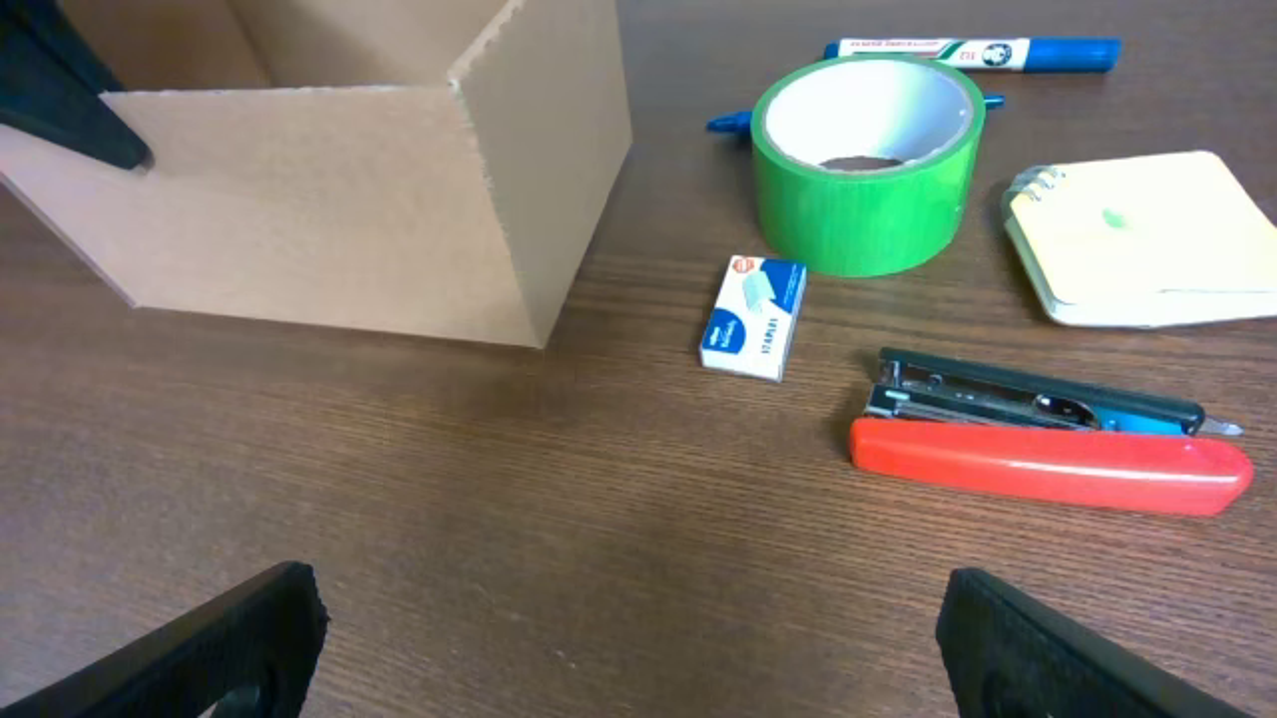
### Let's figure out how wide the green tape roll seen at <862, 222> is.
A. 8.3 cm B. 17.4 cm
A. 8.3 cm

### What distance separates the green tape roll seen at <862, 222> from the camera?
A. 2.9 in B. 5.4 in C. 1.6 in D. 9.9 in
D. 9.9 in

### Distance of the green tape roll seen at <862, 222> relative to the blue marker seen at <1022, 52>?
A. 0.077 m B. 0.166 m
B. 0.166 m

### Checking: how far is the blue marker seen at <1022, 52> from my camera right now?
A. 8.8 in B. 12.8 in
B. 12.8 in

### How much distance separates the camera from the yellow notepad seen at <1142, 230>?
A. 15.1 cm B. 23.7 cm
B. 23.7 cm

